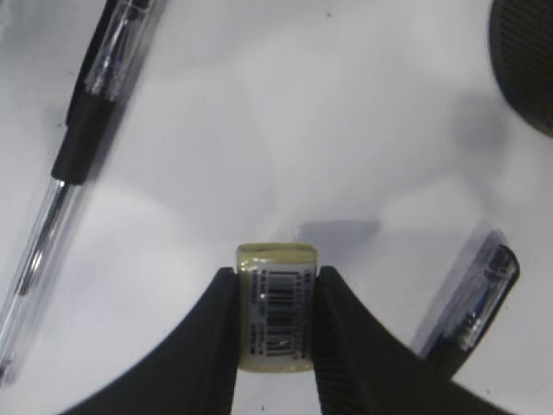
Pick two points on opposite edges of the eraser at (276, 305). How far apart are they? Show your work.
Physical span ≈ 3.3 cm
Opposite edges: (276, 243), (276, 373)
Apparent span = 373 - 243 = 130 px
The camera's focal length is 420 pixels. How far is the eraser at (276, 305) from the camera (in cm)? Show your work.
Distance = focal length * physical span / apparent span = 420 * 3.3 / 130 = 10.7 cm
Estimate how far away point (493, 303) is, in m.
0.146
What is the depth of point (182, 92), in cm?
14.0
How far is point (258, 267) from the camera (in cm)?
10.7
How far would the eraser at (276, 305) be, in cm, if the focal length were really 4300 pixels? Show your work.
Distance = focal length * physical span / apparent span = 4300 * 3.3 / 130 = 109.2 cm
